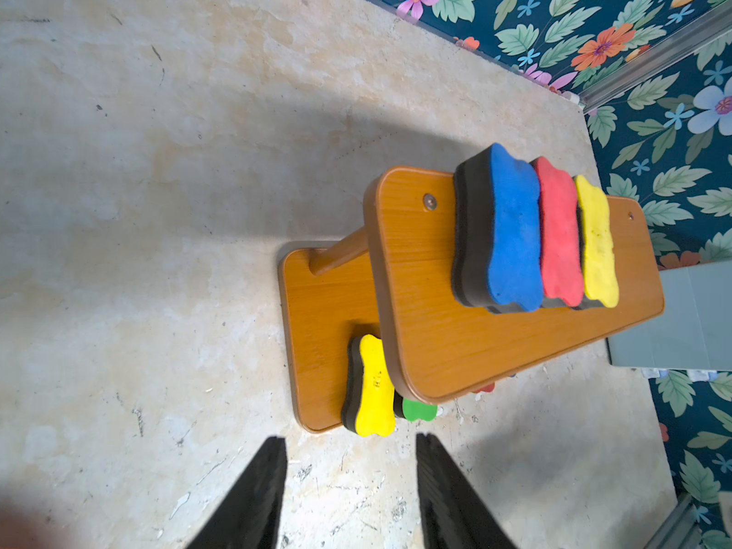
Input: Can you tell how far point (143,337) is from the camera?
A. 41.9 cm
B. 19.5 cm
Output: B. 19.5 cm
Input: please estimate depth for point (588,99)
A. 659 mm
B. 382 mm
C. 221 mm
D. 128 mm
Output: A. 659 mm
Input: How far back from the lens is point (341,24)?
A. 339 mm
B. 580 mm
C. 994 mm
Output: A. 339 mm
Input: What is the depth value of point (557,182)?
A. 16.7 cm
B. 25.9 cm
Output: A. 16.7 cm
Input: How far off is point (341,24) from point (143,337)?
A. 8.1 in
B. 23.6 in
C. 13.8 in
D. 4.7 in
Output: C. 13.8 in
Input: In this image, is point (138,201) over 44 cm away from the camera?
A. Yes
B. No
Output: B. No
